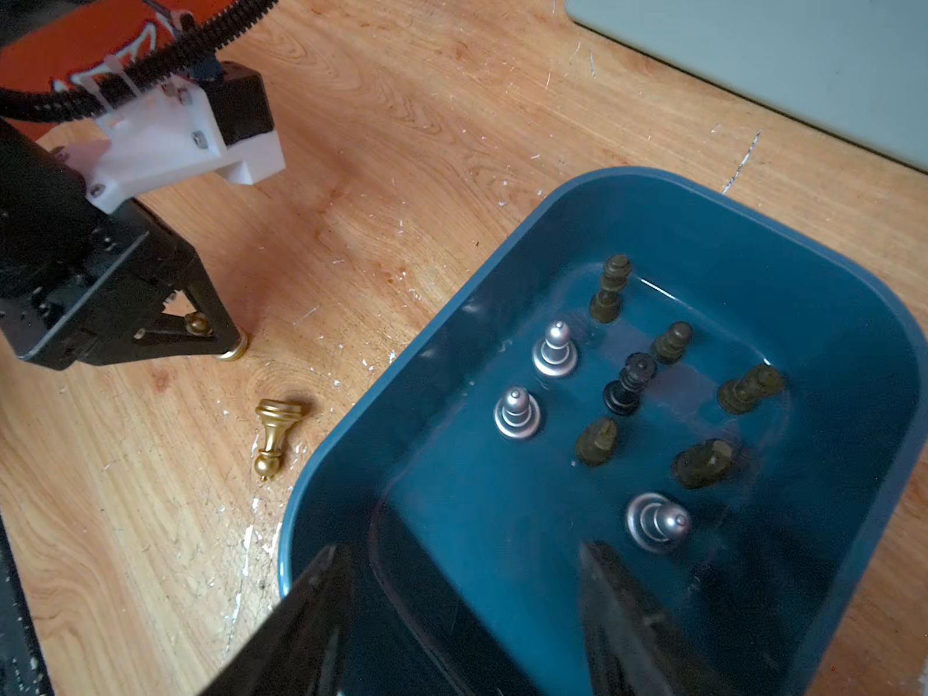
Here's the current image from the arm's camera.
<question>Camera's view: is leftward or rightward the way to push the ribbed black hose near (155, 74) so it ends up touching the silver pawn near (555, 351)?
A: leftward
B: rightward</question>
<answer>B</answer>
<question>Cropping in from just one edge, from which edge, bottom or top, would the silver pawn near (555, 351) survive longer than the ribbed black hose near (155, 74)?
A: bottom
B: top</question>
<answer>B</answer>
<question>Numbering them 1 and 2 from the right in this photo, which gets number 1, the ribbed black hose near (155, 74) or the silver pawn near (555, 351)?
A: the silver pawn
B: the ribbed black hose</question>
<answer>A</answer>
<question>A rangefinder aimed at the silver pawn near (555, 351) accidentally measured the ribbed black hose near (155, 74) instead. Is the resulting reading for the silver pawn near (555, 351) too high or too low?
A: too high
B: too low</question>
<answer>B</answer>
